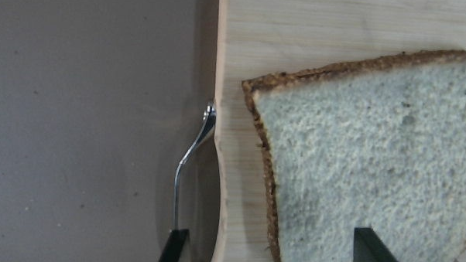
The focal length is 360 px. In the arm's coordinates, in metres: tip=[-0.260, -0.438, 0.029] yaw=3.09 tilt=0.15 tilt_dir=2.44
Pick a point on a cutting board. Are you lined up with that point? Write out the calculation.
Cutting board: at (304, 14)
Where the gripper would land: (270, 243)
Offset right in the picture ≈ 0.018 m
Offset up in the picture ≈ 0.101 m
Picture right, in the arm's axes = (cos(yaw), sin(yaw)) = (cos(3.09), sin(3.09)) = (-0.999, 0.052)
Picture up, in the arm's axes = (-sin(yaw), cos(yaw)) = (-0.052, -0.999)
Move = offset right × picture right + offset up × picture up = 0.018 × (-0.999, 0.052) + 0.101 × (-0.052, -0.999) = (-0.023, -0.100) m
Target = tip + move = (-0.260, -0.438) + (-0.023, -0.100) = (-0.283, -0.538) m
Distance to move = √((-0.023)² + (-0.100)²) = 0.103 m
Lined up (within 0.02 m)? 0.103 ≥ 0.02, so no
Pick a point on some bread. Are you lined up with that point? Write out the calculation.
Bread: at (374, 176)
Where the gripper would land: (270, 243)
Offset right in the picture ≈ 0.048 m
Offset up in the picture ≈ 0.029 m
Picture right, in the arm's axes = (cos(yaw), sin(yaw)) = (cos(3.09), sin(3.09)) = (-0.999, 0.052)
Picture up, in the arm's axes = (-sin(yaw), cos(yaw)) = (-0.052, -0.999)
Move = offset right × picture right + offset up × picture up = 0.048 × (-0.999, 0.052) + 0.029 × (-0.052, -0.999) = (-0.049, -0.026) m
Target = tip + move = (-0.260, -0.438) + (-0.049, -0.026) = (-0.309, -0.464) m
Distance to move = √((-0.049)² + (-0.026)²) = 0.055 m
Lined up (within 0.02 m)? 0.055 ≥ 0.02, so no
